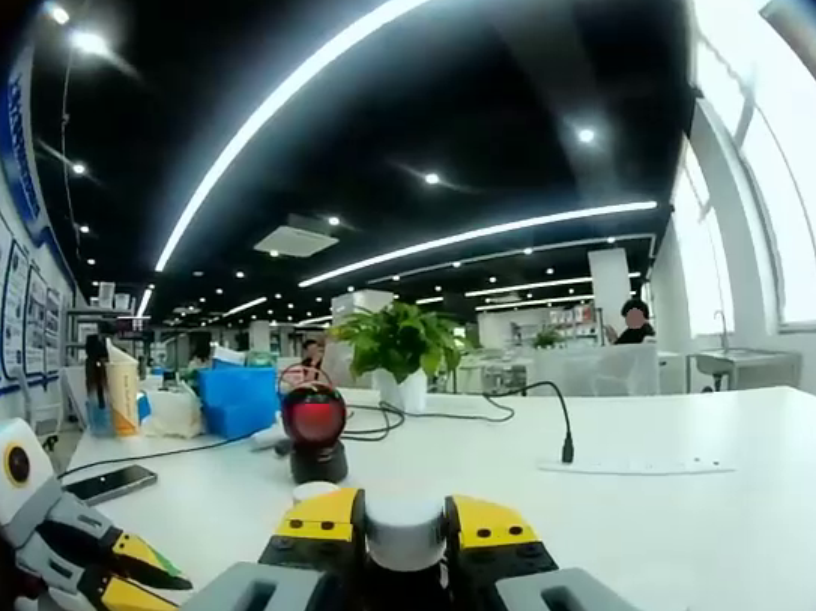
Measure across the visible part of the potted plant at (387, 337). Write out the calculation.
Real size ≈ 27.7 cm
Endpoints: (355, 313), (432, 373)
Size in pixels = sqrt((432 - 355)^2 + (373 - 313)^2) = 98 px
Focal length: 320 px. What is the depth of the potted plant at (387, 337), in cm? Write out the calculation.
Depth = focal length * real size / size in pixels = 320 * 27.7 / 98 = 90.4 cm
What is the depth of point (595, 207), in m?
3.317
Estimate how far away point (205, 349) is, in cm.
489.0
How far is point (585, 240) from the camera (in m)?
4.267
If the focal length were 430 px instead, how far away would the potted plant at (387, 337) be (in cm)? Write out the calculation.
Depth = focal length * real size / size in pixels = 430 * 27.7 / 98 = 121.5 cm
